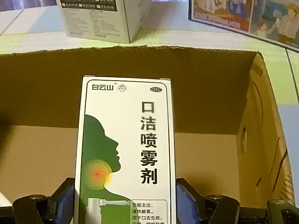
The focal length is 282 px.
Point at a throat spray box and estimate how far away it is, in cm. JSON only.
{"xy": [126, 169], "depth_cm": 12.5}
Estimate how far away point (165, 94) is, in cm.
13.8
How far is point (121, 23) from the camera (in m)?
0.42
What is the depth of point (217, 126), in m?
0.29
